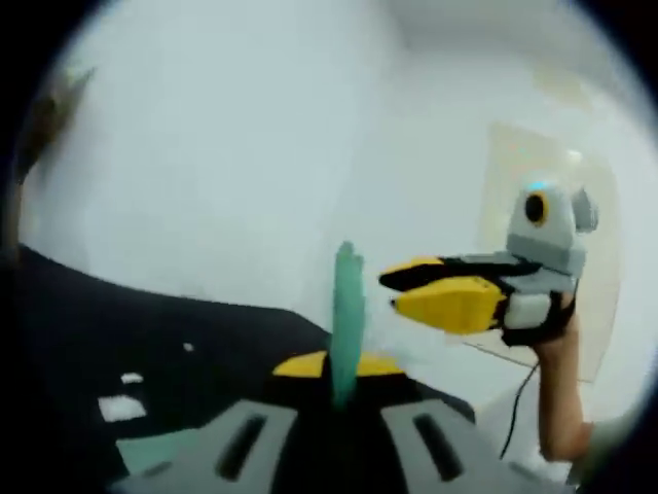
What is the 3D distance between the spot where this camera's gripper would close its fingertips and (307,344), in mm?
461

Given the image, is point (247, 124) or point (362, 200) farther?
point (362, 200)

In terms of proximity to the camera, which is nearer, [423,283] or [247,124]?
[423,283]

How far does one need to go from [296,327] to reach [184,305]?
0.339 metres

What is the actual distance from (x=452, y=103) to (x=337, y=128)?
506mm

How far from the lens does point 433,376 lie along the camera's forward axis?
1.632 feet

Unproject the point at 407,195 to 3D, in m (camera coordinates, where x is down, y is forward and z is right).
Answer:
(-0.182, 0.671, 0.223)

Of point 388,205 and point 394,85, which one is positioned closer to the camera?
point 388,205

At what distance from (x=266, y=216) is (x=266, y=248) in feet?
0.319

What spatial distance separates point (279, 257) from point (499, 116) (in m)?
0.981

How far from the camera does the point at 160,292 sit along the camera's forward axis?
0.383m

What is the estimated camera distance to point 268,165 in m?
0.549

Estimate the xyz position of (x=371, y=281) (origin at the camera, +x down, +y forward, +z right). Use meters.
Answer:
(0.096, 0.665, 0.099)

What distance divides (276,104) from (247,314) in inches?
23.62

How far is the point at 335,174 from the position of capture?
779mm

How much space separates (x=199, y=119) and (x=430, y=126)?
768 millimetres

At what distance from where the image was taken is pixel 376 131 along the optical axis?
79.8 centimetres

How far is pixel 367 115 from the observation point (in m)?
0.820

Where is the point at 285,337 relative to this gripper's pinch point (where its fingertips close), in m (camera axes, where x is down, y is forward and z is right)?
(0.175, 0.398, -0.140)

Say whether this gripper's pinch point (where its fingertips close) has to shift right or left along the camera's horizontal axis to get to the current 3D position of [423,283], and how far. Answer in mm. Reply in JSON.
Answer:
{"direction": "right", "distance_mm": 59}

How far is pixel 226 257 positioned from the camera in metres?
0.526

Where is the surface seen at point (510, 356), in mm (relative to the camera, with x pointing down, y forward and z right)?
(292, 402, 470)

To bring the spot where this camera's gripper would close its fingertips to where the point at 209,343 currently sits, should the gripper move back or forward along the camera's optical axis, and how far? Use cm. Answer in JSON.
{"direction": "forward", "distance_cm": 20.0}

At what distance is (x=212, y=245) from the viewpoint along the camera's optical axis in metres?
0.482

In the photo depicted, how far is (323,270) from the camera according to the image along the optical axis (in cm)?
75.9

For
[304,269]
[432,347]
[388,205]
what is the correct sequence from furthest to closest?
[304,269] → [388,205] → [432,347]

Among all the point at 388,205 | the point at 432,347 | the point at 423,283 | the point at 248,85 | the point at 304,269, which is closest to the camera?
the point at 423,283
